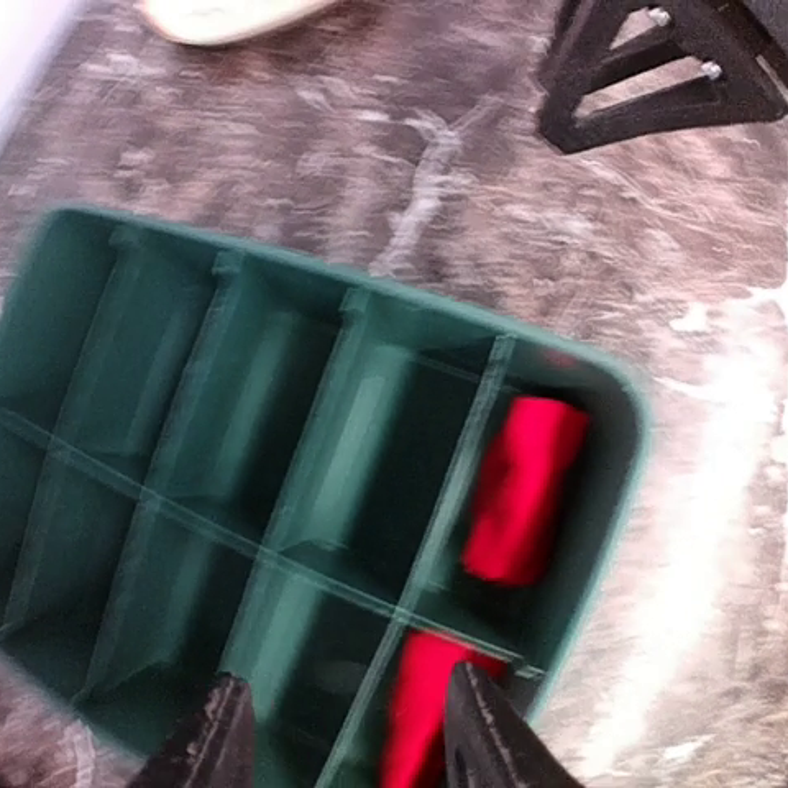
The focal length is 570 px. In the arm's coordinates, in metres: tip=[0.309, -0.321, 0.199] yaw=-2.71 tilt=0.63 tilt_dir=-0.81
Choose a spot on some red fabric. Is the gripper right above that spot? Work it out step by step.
Red fabric: at (534, 450)
Spot straight below the gripper: (417, 582)
Error right in the picture ≈ 0.050 m
Error up in the picture ≈ 0.051 m
Picture right, in the arm's axes = (cos(yaw), sin(yaw)) = (cos(-2.71), sin(-2.71)) = (-0.908, -0.418)
Picture up, in the arm's axes = (-sin(yaw), cos(yaw)) = (0.418, -0.908)
Move = error right × picture right + error up × picture up = 0.050 × (-0.908, -0.418) + 0.051 × (0.418, -0.908) = (-0.024, -0.067) m
Goal = tip + move = (0.309, -0.321) + (-0.024, -0.067) = (0.285, -0.388) m
Length of the move = √((-0.024)² + (-0.067)²) = 0.071 m
Lined up (within 0.02 m)? 0.071 ≥ 0.02, so no
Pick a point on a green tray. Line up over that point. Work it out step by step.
Green tray: at (227, 435)
Spot straight below the gripper: (417, 582)
Error right in the picture ≈ -0.102 m
Error up in the picture ≈ 0.066 m
Picture right, in the arm's axes = (cos(yaw), sin(yaw)) = (cos(-2.71), sin(-2.71)) = (-0.908, -0.418)
Picture up, in the arm's axes = (-sin(yaw), cos(yaw)) = (0.418, -0.908)
Move = error right × picture right + error up × picture up = -0.102 × (-0.908, -0.418) + 0.066 × (0.418, -0.908) = (0.120, -0.017) m
Goal = tip + move = (0.309, -0.321) + (0.120, -0.017) = (0.429, -0.338) m
Length of the move = √(0.120² + (-0.017)²) = 0.121 m
Already lined up (within 0.02 m)? 0.121 ≥ 0.02, so no
